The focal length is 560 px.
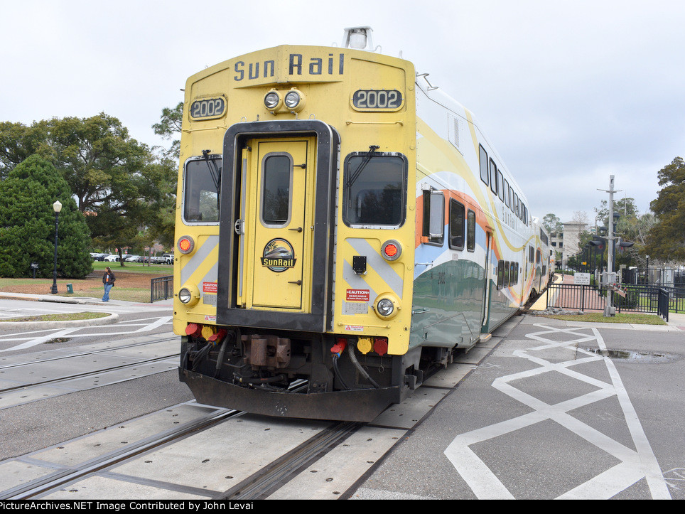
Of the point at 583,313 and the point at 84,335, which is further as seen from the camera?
the point at 583,313

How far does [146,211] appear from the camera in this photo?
127 feet

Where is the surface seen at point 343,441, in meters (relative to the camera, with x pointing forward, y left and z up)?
(5.36, -0.01, -1.77)

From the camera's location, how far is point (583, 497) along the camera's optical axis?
4178 mm

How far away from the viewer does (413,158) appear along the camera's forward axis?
17.9ft

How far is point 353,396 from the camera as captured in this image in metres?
5.41

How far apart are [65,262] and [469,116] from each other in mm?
29948

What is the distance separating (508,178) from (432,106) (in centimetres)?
822

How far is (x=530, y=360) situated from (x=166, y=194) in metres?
32.8

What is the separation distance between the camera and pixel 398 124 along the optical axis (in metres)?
5.50

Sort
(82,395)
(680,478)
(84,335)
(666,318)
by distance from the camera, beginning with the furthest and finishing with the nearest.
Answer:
(666,318), (84,335), (82,395), (680,478)

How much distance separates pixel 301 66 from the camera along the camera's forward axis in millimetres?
5656

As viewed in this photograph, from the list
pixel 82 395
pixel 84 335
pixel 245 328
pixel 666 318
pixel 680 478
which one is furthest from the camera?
pixel 666 318

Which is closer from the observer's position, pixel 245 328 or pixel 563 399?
pixel 245 328

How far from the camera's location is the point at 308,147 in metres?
5.60

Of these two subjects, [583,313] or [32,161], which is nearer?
[583,313]

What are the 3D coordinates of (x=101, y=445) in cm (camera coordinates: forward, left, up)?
(508, 219, -171)

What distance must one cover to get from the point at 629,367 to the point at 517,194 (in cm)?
717

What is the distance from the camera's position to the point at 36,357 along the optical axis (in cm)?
947

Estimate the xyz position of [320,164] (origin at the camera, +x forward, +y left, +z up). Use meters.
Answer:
(5.39, 0.22, 0.89)

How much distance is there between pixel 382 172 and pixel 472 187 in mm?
3608

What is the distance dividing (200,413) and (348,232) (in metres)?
2.67

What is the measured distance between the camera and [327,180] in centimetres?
537
